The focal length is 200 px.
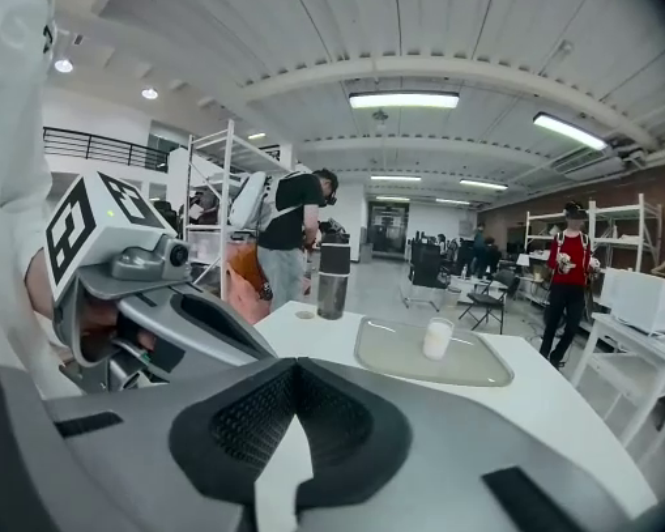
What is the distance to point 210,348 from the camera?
9.2 centimetres

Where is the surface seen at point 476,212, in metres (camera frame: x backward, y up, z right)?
(-5.192, 1.509, 4.225)

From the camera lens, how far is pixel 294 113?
268.4 cm

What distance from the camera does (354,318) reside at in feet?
2.016

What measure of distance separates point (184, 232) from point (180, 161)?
639.2 cm

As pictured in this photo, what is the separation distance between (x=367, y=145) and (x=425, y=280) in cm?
268.8

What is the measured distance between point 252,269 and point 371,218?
4319 mm

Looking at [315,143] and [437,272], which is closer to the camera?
[437,272]

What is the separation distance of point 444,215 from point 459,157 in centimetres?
188.9

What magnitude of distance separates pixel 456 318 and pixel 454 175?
4.133 metres

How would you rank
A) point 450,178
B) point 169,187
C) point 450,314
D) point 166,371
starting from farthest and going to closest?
point 169,187 > point 450,178 > point 450,314 > point 166,371

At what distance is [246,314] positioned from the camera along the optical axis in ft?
4.879

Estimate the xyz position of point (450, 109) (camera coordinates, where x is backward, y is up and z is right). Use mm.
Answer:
(-2252, 2202, 1774)

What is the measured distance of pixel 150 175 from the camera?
16.435ft

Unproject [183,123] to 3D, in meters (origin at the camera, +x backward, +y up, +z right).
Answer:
(-4.343, 4.603, -4.557)

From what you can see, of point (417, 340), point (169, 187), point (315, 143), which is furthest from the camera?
point (169, 187)

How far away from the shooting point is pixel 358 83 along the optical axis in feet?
6.458

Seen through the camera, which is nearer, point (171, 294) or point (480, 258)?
point (171, 294)

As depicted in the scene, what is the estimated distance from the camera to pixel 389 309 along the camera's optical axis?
2.870 metres

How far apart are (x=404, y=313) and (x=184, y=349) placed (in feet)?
9.729

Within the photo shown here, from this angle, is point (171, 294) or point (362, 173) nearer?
point (171, 294)

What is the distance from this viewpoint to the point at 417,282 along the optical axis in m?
2.835

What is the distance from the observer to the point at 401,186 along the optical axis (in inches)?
199.00
